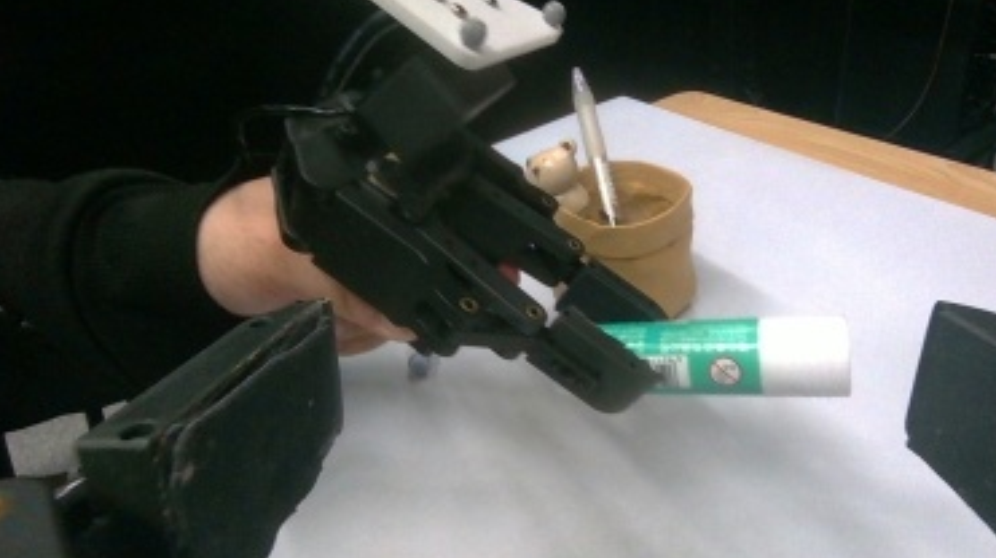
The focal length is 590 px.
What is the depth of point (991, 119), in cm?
154.4
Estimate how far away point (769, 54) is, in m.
1.53
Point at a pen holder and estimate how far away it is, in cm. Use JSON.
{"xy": [640, 248], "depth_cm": 28.6}
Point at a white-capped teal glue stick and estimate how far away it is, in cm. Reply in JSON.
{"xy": [774, 355], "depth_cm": 17.7}
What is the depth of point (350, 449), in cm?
29.3
